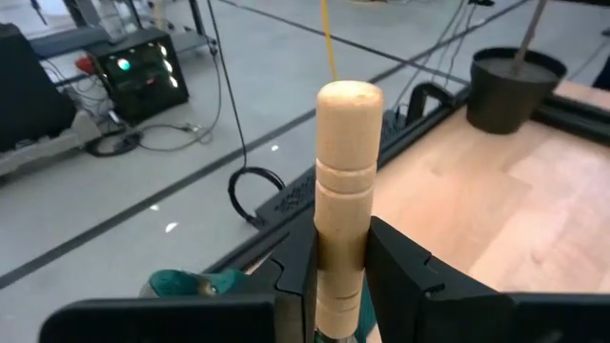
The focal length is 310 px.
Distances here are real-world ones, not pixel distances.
distance pixel column 244, row 61 to pixel column 146, row 250 ... 1.96m.
camera proximity pixel column 104, row 215 vs pixel column 244, row 61 ... Pixel column 104, row 215.
additional distance pixel column 251, row 30 beyond pixel column 303, row 52 ... 0.47m.
pixel column 559, row 74 distance to camera ... 0.42m.
pixel column 146, row 250 depth (from camera) ... 1.36m.
estimated 3D distance, pixel column 104, row 215 to pixel column 251, row 30 ... 2.56m.
range pixel column 75, row 26 to pixel column 303, row 52 ... 1.73m.
